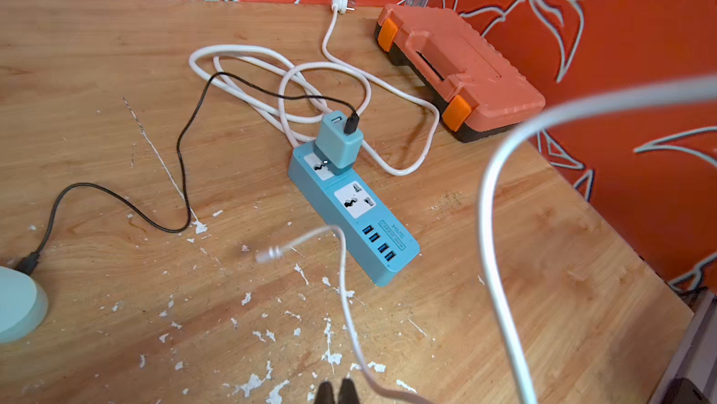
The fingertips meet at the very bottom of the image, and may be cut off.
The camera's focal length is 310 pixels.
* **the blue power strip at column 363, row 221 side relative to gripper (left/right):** right
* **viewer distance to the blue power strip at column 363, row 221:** 0.299 metres
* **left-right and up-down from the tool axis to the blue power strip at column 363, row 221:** 0.030 metres right; 0.047 metres down
